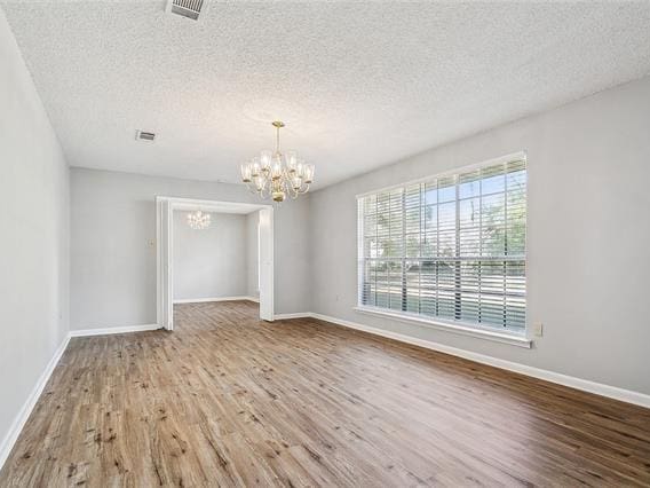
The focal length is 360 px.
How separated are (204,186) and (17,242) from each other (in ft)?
14.2

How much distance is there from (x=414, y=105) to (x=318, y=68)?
1133 mm

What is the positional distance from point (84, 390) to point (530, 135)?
4.95 metres

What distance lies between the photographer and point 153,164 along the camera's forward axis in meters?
5.57

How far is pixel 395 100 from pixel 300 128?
3.71ft

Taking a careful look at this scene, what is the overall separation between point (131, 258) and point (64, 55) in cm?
409

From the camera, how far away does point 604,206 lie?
311 centimetres

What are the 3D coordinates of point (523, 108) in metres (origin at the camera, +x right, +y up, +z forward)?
(1.91, 1.31, 3.48)

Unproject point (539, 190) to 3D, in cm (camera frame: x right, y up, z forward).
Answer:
(213, 53, 359)

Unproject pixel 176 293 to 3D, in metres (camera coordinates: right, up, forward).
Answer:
(-3.98, -1.34, 9.78)

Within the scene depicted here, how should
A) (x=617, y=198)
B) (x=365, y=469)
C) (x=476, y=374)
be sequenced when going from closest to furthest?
(x=365, y=469) < (x=617, y=198) < (x=476, y=374)

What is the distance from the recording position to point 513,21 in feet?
7.27

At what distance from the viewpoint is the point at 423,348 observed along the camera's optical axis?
15.5 ft

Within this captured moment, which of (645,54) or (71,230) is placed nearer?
(645,54)

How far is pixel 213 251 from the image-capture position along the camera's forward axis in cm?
1027

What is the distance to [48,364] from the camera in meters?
3.76

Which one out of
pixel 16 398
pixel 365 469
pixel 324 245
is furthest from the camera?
pixel 324 245

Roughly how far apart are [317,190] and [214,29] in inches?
203

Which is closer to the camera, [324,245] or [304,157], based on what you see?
[304,157]

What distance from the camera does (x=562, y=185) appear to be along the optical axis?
3.40 m

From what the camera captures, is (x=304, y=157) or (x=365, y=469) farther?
(x=304, y=157)

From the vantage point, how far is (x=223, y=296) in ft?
34.2

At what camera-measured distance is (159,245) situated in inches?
243
